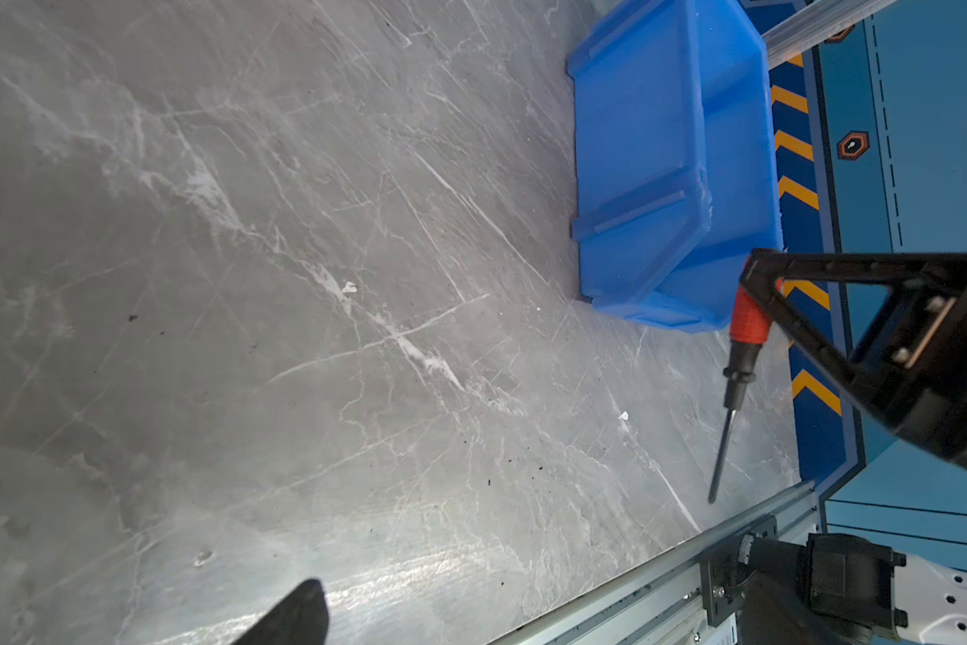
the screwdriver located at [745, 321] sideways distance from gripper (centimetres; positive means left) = -10.2
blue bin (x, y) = [657, 155]
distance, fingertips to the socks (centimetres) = Not found
